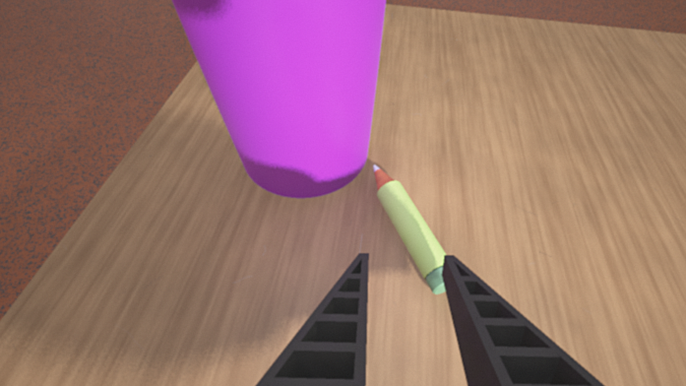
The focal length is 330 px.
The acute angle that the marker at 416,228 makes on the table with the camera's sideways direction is 68°.
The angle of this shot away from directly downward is 38°.
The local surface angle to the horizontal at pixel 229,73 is 88°.
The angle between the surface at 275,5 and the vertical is 1°.
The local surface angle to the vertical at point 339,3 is 1°.
